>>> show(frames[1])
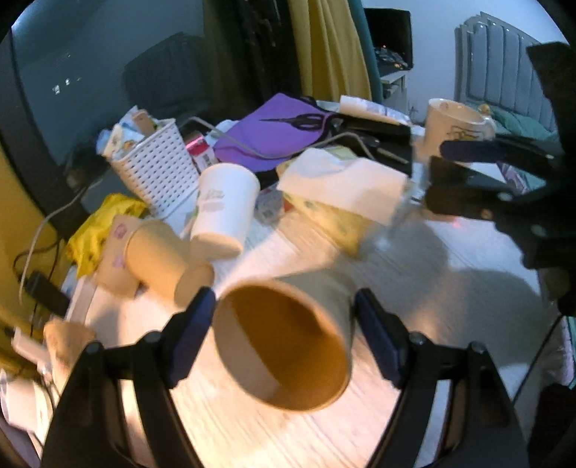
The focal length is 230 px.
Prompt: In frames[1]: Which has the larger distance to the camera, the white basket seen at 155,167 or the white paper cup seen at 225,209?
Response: The white basket.

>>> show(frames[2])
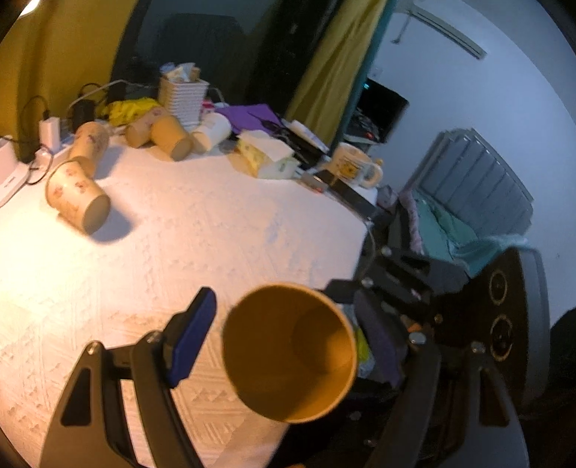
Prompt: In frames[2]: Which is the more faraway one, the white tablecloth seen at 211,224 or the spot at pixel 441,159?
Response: The spot at pixel 441,159.

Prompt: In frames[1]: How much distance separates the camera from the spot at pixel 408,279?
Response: Roughly 18.4 centimeters.

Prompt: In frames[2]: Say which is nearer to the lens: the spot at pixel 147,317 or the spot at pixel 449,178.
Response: The spot at pixel 147,317.

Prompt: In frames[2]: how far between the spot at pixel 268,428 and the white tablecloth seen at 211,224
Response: Roughly 25.9 centimeters.

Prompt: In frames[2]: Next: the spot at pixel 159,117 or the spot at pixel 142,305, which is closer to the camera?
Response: The spot at pixel 142,305.

